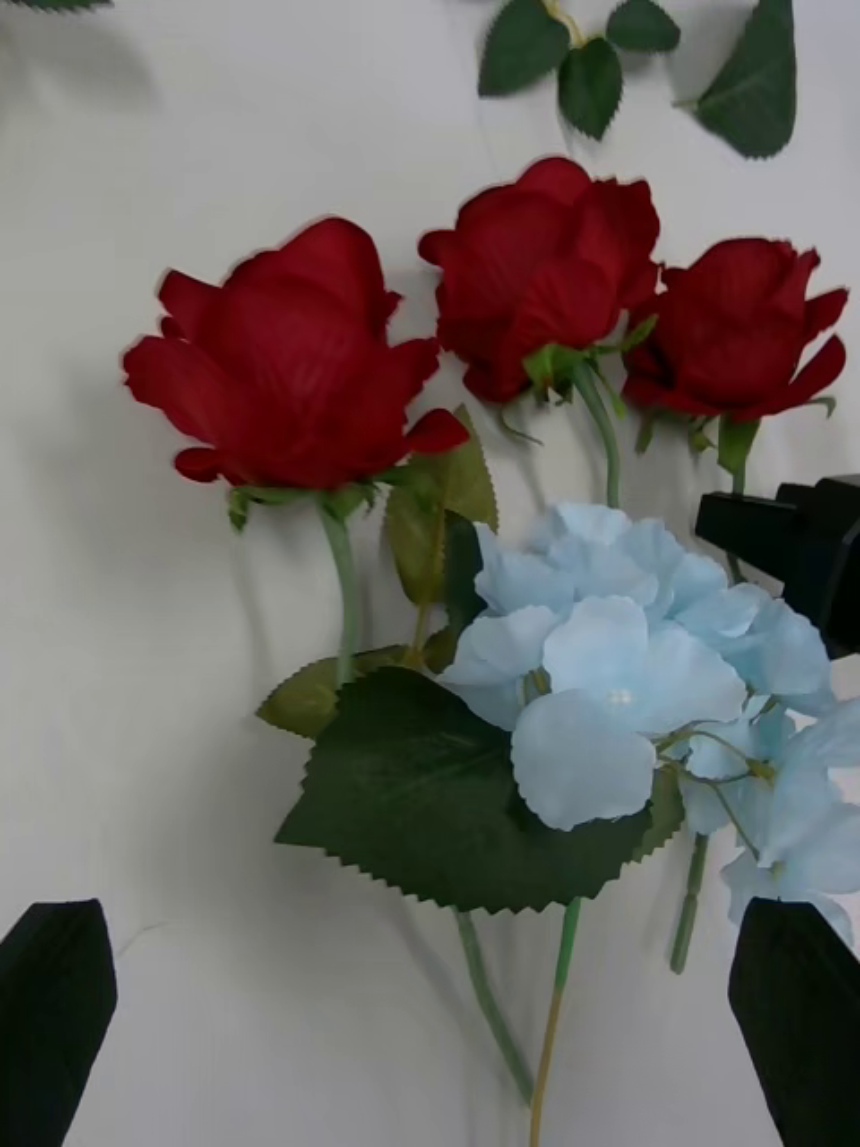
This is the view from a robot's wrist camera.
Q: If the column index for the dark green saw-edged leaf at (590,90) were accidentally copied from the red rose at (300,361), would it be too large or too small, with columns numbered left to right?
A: too small
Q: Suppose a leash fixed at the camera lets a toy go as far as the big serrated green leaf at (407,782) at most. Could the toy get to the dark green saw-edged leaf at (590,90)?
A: no
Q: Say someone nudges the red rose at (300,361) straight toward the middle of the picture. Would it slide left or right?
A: right
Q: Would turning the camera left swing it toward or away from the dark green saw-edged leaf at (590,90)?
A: away from
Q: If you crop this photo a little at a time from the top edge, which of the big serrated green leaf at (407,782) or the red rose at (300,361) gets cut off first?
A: the red rose
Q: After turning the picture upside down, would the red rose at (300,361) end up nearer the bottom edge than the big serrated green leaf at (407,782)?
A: yes
